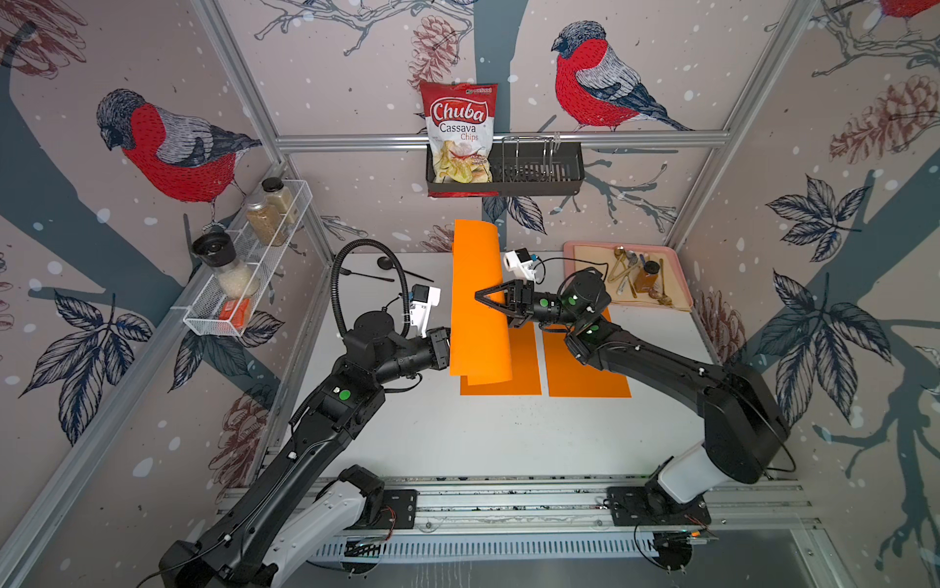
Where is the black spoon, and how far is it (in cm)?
(384, 263), 118.4 cm
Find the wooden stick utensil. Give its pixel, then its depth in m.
(661, 260), 1.200 m
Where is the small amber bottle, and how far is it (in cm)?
(646, 281), 107.2 cm
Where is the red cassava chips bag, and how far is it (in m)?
(460, 117), 0.833 m
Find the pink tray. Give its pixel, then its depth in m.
(569, 247), 1.244 m
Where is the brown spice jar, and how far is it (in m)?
(265, 218), 0.760 m
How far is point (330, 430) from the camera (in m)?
0.473
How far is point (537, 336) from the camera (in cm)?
102.1
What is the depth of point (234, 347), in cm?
82.3
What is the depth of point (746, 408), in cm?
48.8
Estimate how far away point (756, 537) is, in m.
0.761
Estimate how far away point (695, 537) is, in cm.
70.5
